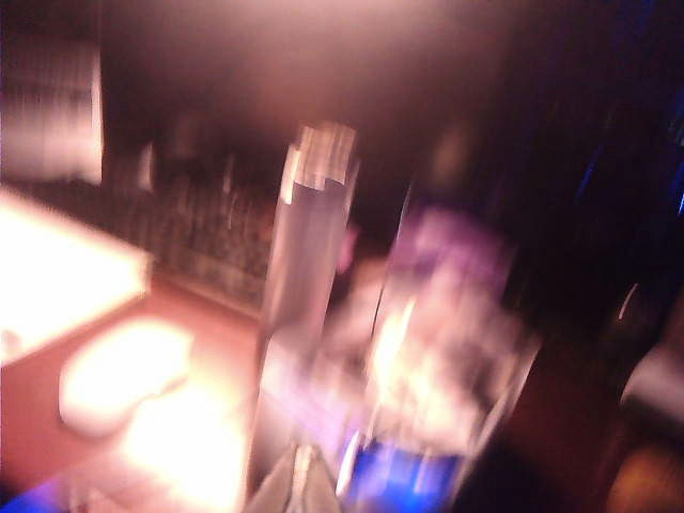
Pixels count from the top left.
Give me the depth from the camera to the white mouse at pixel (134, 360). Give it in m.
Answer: 0.435
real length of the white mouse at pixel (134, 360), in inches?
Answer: 5.6
